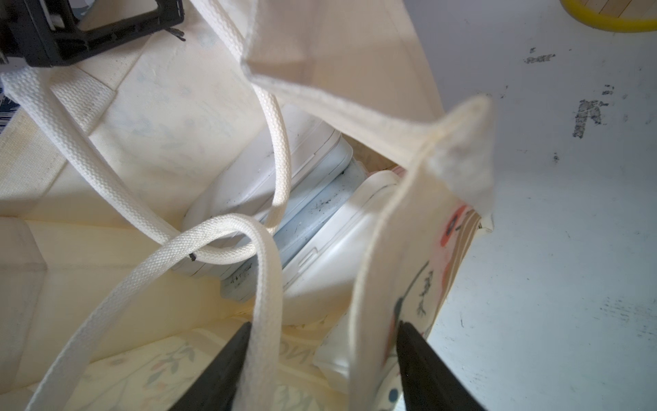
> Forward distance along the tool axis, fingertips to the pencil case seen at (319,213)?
About 0.120 m
